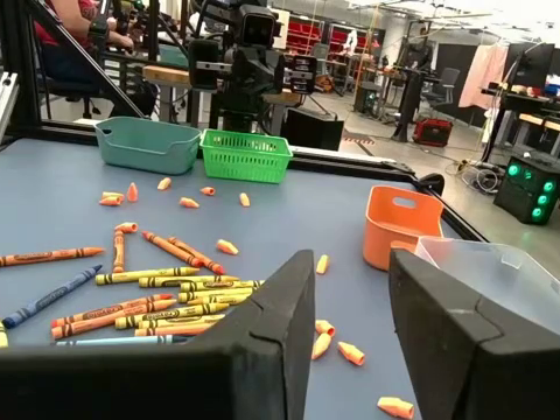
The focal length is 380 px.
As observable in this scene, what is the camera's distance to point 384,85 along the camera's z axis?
15.282 feet

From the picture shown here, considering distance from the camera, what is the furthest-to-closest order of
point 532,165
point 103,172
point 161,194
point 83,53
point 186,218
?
point 532,165, point 83,53, point 103,172, point 161,194, point 186,218

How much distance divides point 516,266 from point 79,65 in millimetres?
736

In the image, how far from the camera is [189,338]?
1.008ft

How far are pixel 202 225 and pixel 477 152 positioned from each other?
15.713ft

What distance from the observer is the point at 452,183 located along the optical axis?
3.799 metres

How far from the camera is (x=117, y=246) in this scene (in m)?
0.406

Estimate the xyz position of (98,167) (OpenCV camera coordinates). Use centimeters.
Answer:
(-28.4, -6.7, 62.6)

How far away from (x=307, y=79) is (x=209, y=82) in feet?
0.482

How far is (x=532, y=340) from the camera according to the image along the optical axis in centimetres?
5.5

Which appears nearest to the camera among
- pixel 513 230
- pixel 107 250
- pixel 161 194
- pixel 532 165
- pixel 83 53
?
pixel 107 250

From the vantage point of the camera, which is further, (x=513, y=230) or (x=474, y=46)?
(x=474, y=46)

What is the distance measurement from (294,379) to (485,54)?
15.915 feet

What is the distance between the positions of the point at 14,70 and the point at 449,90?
4.587 metres

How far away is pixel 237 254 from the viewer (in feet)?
1.431

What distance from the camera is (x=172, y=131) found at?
0.694 m

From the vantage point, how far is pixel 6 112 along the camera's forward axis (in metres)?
0.650

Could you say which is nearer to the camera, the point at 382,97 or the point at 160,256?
the point at 160,256

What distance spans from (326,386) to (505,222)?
332.2 cm

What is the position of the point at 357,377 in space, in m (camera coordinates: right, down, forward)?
(0.061, 0.130, 0.291)

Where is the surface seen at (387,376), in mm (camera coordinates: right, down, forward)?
(86, 133, 296)

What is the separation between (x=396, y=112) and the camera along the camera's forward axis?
474.3 centimetres

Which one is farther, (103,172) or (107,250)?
(103,172)
